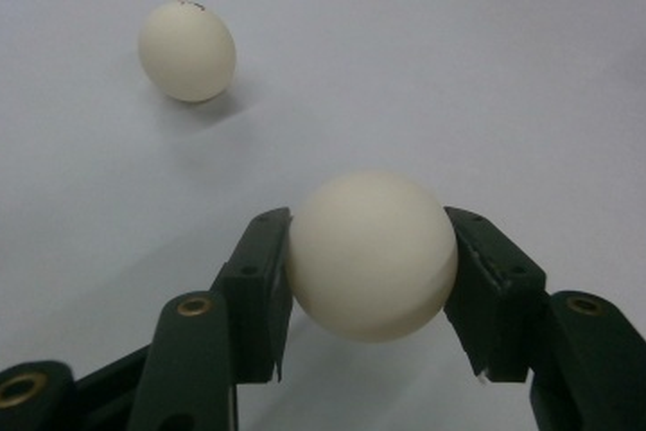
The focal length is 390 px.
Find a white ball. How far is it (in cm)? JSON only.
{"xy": [372, 261], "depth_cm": 6.8}
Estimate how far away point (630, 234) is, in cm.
18.5
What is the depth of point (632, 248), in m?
0.181
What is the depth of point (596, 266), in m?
0.172
